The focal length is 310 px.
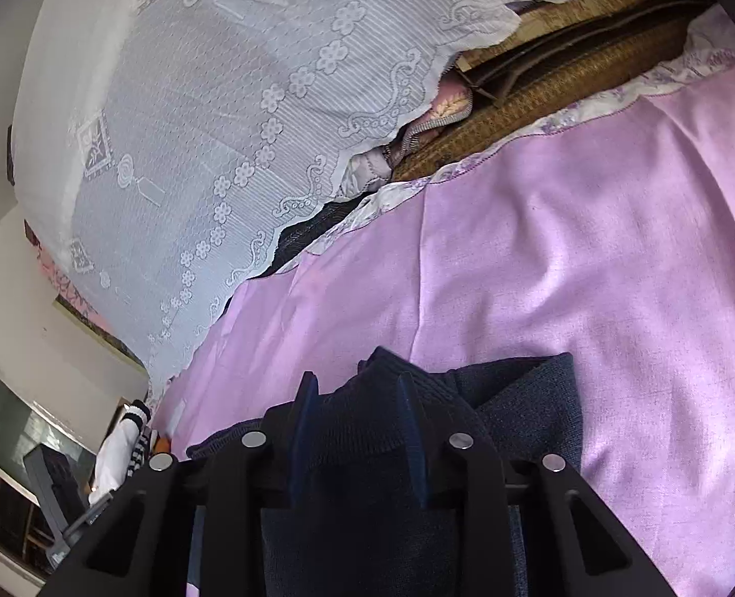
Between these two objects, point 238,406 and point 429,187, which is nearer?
point 429,187

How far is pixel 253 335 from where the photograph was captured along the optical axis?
1.684ft

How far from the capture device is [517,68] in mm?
290

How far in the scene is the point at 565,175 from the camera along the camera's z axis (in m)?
0.186

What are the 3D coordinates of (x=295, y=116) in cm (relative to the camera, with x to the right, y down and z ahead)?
(-10.8, -28.0, 41.5)

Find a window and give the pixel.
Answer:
(5,444)

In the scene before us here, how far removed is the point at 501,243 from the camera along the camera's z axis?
8.63 inches

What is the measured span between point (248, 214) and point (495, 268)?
20.18 inches

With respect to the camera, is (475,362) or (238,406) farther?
(238,406)

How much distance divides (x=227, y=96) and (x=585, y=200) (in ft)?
1.687

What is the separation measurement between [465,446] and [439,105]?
43.5 centimetres

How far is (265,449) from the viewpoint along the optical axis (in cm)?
7.1

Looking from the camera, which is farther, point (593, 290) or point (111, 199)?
point (111, 199)

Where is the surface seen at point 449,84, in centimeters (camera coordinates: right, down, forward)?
(11.9, -30.4, 36.0)

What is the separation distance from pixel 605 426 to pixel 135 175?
0.824 metres

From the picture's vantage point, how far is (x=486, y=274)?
22.1 cm

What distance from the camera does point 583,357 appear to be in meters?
0.139

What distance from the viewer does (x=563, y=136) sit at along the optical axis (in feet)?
0.675
